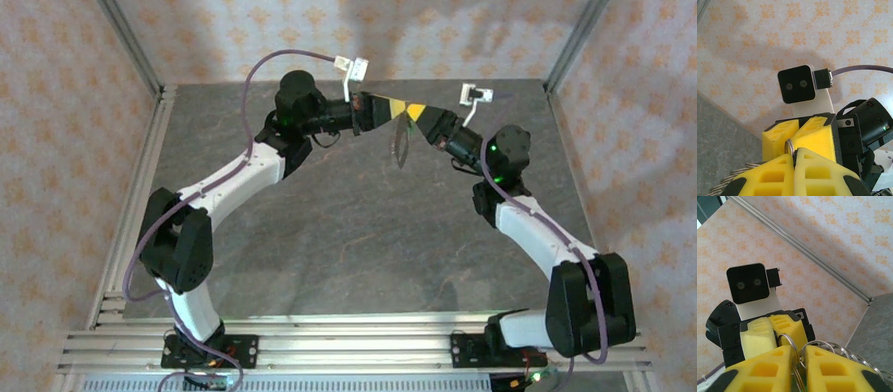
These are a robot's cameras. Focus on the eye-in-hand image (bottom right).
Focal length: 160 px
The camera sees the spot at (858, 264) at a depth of 702 mm.
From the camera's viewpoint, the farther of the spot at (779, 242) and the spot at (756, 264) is the spot at (779, 242).
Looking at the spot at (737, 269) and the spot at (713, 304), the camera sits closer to the spot at (737, 269).
